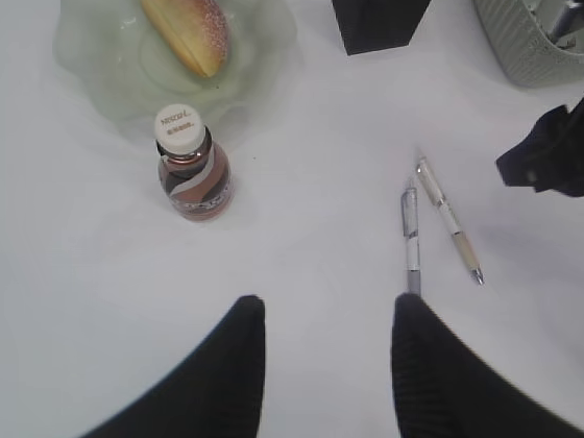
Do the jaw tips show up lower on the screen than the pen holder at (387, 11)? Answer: Yes.
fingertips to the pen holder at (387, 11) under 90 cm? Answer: Yes.
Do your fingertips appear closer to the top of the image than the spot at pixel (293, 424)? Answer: Yes.
